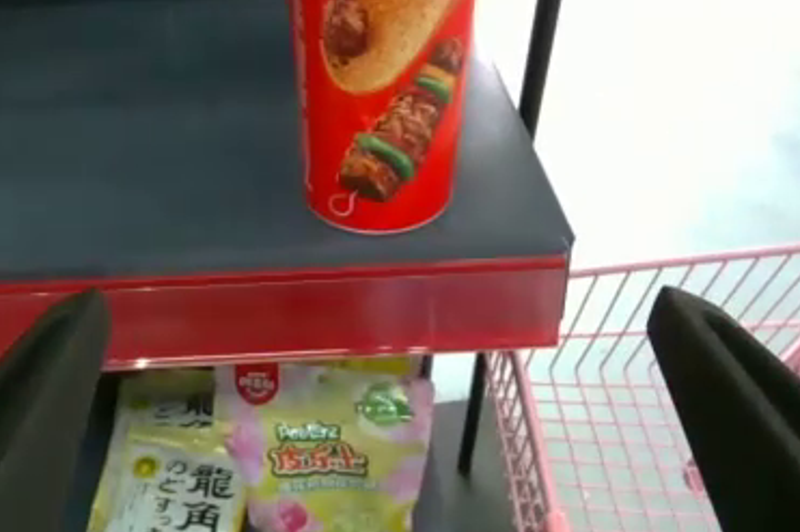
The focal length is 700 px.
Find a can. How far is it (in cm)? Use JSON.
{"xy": [382, 1], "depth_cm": 22.6}
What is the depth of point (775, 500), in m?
0.089
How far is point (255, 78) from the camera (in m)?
0.399
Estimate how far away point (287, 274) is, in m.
0.288
